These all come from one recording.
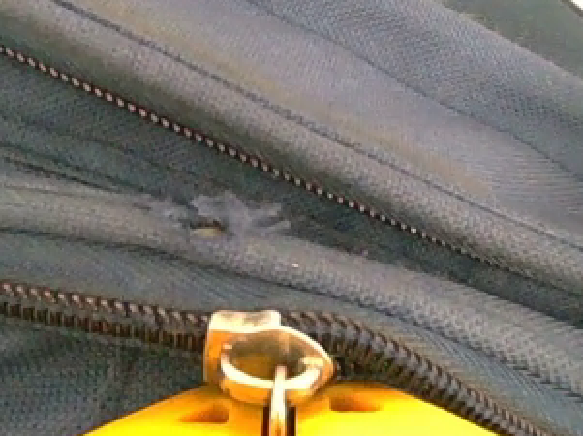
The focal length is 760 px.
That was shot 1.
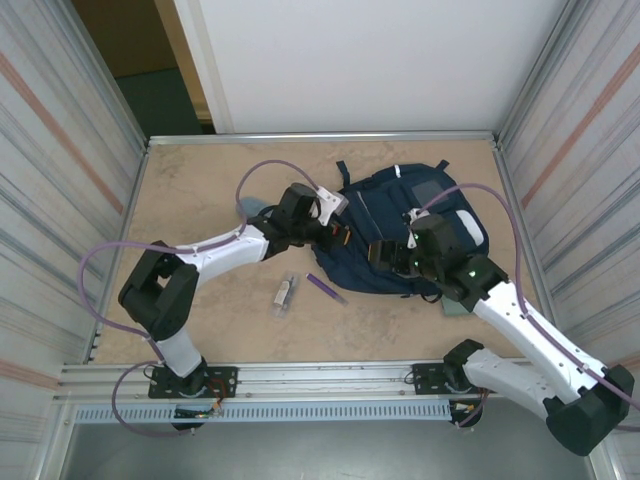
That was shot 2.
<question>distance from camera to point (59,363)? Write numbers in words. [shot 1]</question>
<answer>Ten centimetres.</answer>
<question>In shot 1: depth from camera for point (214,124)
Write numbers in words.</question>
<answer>Nine centimetres.</answer>
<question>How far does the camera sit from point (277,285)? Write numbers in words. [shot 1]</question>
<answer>Nine centimetres.</answer>
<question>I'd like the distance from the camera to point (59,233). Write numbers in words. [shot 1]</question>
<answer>Nine centimetres.</answer>
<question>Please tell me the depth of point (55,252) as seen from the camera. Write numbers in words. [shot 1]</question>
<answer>Nine centimetres.</answer>
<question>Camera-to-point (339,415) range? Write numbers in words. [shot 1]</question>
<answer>Eight centimetres.</answer>
